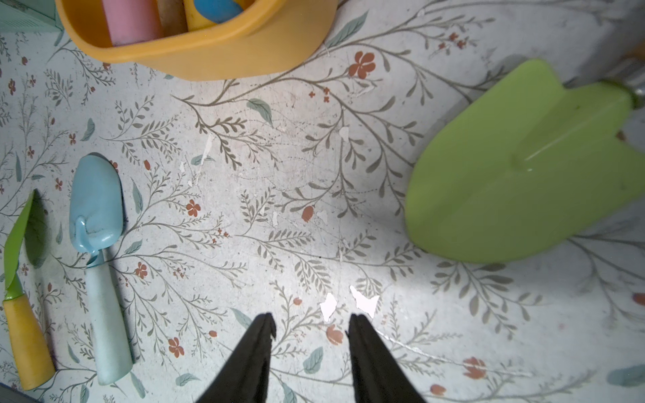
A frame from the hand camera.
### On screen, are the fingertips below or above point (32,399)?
In the 2D image, the fingertips are above point (32,399).

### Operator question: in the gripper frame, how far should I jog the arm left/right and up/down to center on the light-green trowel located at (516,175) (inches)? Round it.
Go 4in right and 2in up.

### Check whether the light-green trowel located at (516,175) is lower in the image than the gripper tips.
No.

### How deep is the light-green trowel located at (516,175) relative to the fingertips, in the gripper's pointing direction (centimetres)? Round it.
Estimated 5cm.

